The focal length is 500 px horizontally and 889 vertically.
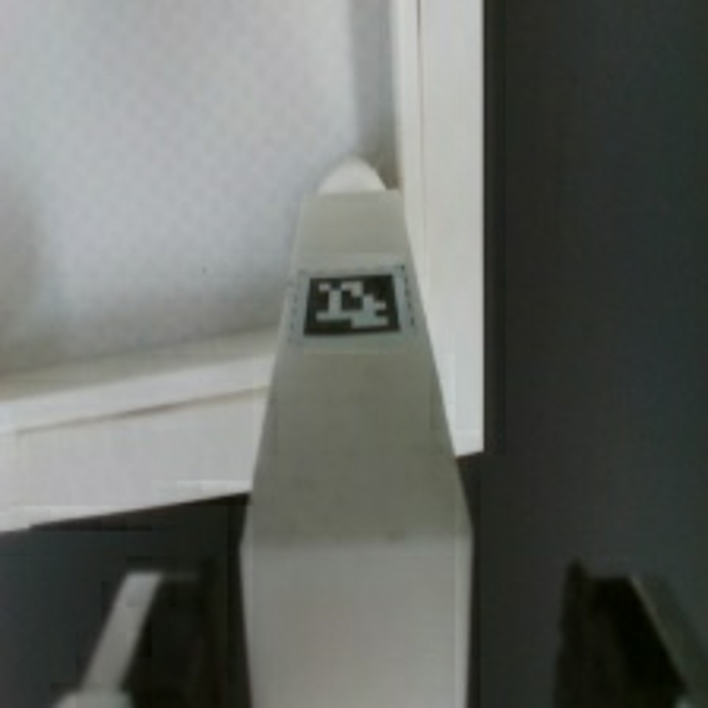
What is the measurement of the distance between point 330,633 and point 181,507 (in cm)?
17.0

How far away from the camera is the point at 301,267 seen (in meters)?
0.125

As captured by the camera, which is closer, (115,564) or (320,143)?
(320,143)

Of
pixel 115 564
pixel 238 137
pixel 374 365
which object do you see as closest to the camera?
pixel 374 365

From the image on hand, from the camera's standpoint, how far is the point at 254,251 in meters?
0.202

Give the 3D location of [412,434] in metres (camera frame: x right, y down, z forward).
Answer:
(0.009, 0.008, 0.080)

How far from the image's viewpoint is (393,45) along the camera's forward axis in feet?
0.587

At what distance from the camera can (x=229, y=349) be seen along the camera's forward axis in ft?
0.636

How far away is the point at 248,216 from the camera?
0.200 metres

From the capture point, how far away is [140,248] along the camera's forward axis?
0.201 metres

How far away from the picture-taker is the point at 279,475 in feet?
0.246

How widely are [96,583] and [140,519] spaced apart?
0.028 meters

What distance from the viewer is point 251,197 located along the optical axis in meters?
0.199

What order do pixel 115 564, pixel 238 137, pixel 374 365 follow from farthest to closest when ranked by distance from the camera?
pixel 115 564 > pixel 238 137 > pixel 374 365

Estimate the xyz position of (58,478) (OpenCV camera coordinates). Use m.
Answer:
(-0.112, 0.027, 0.187)

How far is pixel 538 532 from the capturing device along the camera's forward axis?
22.7 centimetres

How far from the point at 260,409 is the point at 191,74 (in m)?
0.077

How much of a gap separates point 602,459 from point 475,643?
7.4 centimetres

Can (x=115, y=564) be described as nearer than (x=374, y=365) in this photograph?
No

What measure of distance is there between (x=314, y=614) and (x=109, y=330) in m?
0.169

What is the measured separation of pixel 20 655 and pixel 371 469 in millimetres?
231

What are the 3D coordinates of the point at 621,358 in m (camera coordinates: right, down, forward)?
(0.113, 0.003, 0.216)

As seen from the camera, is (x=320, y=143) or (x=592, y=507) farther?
(x=592, y=507)
